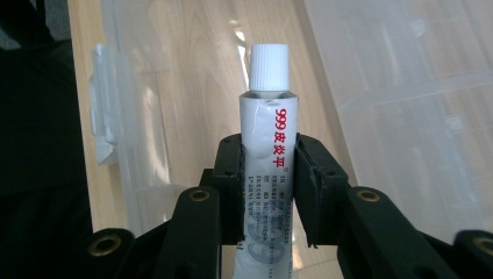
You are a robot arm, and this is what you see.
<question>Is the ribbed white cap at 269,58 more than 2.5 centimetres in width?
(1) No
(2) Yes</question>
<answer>(1)</answer>
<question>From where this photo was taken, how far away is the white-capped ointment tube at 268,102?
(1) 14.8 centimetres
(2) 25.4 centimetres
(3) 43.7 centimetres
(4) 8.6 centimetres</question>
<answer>(4)</answer>
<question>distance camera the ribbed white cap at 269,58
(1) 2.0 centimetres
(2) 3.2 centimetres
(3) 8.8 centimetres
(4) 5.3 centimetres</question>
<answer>(3)</answer>
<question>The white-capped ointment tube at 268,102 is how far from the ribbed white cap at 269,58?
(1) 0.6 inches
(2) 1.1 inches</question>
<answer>(1)</answer>
